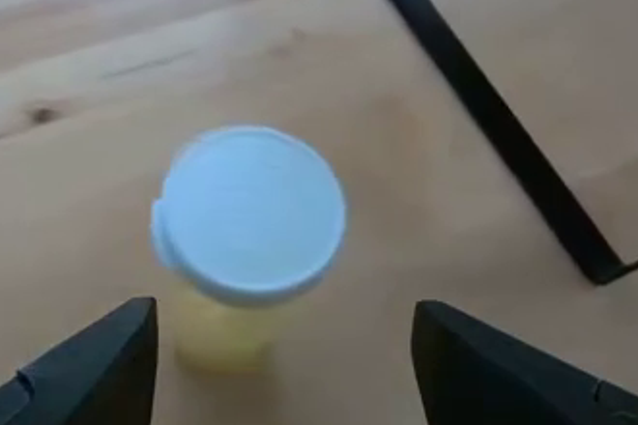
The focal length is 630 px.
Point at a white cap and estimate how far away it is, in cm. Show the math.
Pixel: (250, 213)
Edge pixels: (169, 175), (333, 257)
Size in the image = sqrt((333 - 169)**2 + (257 - 175)**2) = 183 px
Actual size ~ 2.7 cm
Depth = focal length * actual size / size in the image = 630 * 2.7 / 183 = 9.3 cm
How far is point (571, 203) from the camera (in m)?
0.17
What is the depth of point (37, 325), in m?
0.14
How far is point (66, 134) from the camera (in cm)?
16.4
